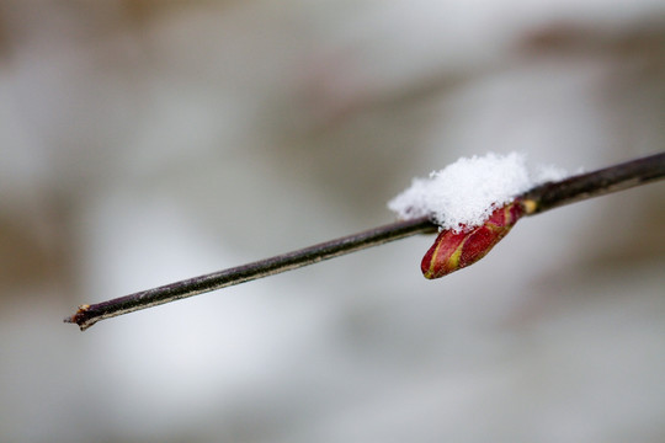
1. In this photo, does the flower bud located at column 468, row 243 lie less than 10 cm from the point the shot was taken from? (Y/N)
Y
2. In this photo, does the thin twig located at column 249, row 272 lie less than 4 cm from the point the shot was taken from? (Y/N)
N
3. In this photo, does the surface at column 477, row 234 lie less than 5 cm from the point the shot was taken from? (Y/N)
N
